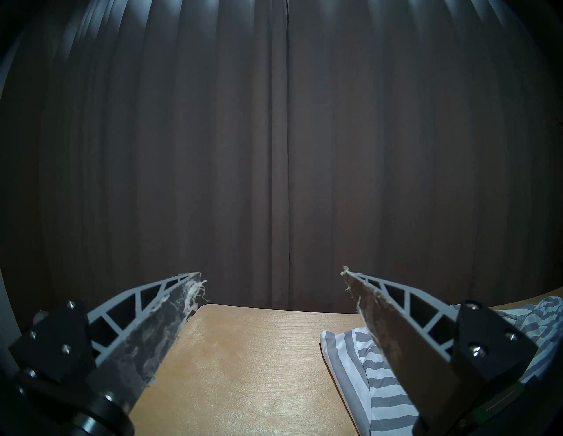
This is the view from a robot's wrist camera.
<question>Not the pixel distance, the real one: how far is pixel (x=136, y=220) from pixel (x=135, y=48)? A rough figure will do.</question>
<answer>Roughly 93 cm.</answer>
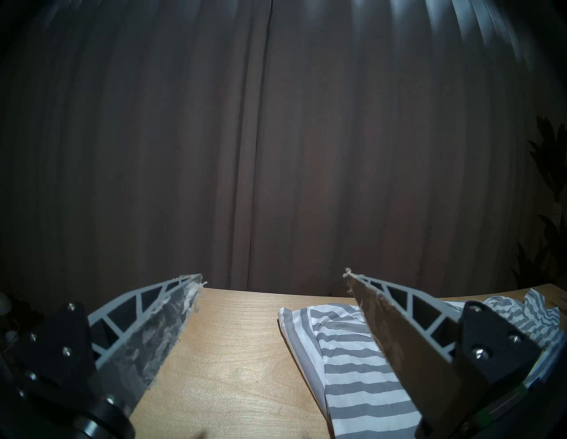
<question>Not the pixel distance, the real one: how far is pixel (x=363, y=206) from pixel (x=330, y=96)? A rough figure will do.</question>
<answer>Roughly 52 cm.</answer>
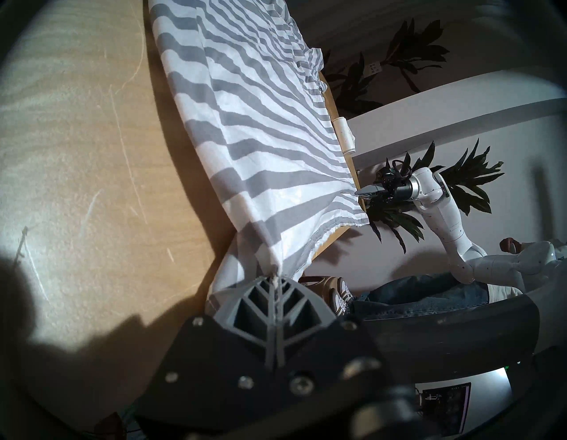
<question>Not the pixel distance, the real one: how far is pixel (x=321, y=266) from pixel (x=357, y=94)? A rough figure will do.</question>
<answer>Roughly 136 cm.</answer>
